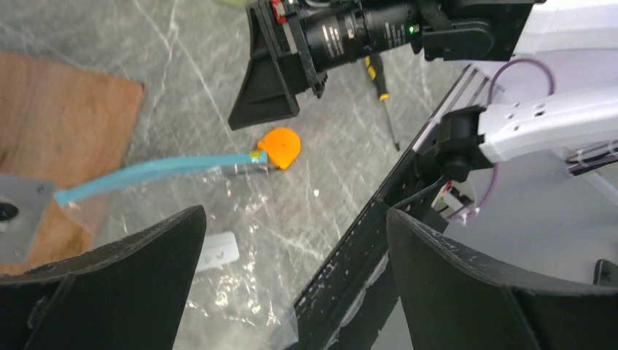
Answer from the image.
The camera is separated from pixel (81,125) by 42 centimeters.
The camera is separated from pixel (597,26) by 24 centimeters.
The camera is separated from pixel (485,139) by 39 centimeters.
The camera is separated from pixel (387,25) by 28 centimeters.
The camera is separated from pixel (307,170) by 49 centimeters.
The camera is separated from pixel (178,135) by 46 centimeters.
